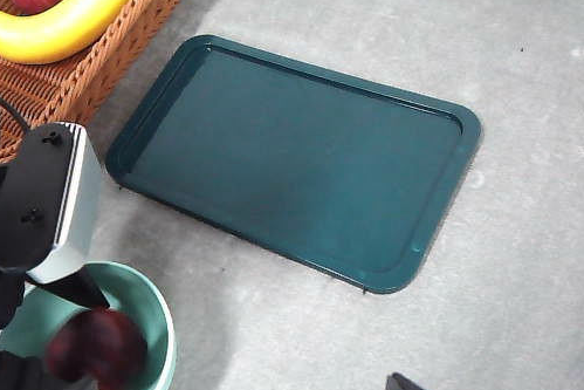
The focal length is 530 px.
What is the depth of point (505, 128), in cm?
39.4
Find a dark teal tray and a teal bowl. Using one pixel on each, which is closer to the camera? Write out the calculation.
Dark teal tray: pixel (331, 168), depth ≈ 40.4 cm
Teal bowl: pixel (42, 313), depth ≈ 36.5 cm
Comparison: 36.5 < 40.4
Closer to the camera: teal bowl
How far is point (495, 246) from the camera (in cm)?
36.0
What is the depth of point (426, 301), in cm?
35.4
